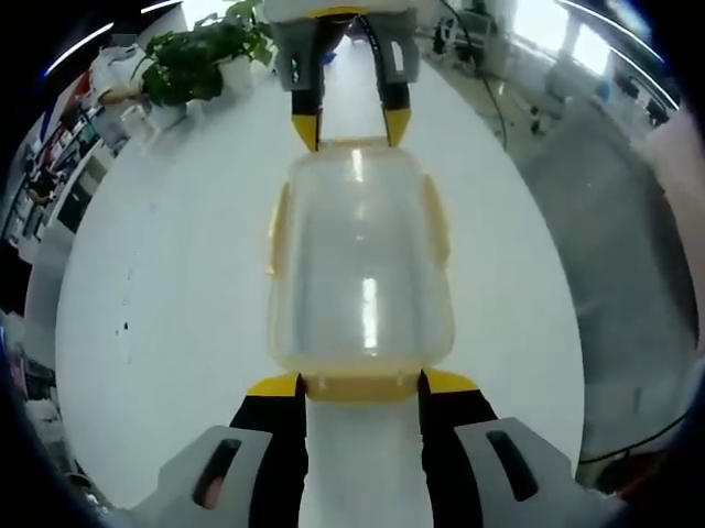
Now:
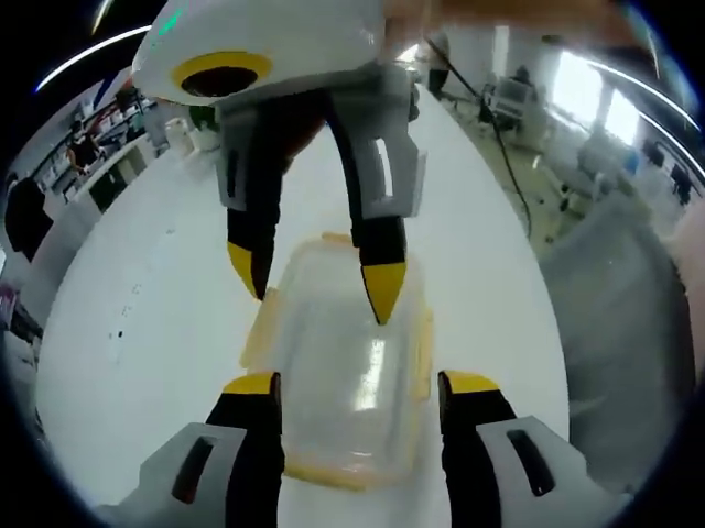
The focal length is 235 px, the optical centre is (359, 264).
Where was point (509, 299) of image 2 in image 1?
[496, 197]
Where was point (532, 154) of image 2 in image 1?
[497, 81]
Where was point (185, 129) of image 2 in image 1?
[142, 114]
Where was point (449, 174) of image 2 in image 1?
[418, 96]
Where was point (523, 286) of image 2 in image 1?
[507, 185]
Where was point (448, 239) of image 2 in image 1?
[429, 149]
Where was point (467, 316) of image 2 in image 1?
[461, 212]
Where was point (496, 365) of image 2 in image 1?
[498, 255]
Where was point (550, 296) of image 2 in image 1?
[534, 195]
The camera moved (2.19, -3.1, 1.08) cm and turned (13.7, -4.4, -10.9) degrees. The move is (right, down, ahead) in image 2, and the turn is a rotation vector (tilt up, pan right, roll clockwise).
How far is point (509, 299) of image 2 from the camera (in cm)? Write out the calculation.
Same point in image 1: (496, 197)
Lens distortion: too large to triangulate
Estimated depth: about 23.3 cm
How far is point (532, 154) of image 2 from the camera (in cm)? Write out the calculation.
Same point in image 1: (497, 81)
Lens distortion: too large to triangulate
Estimated depth: about 235.4 cm
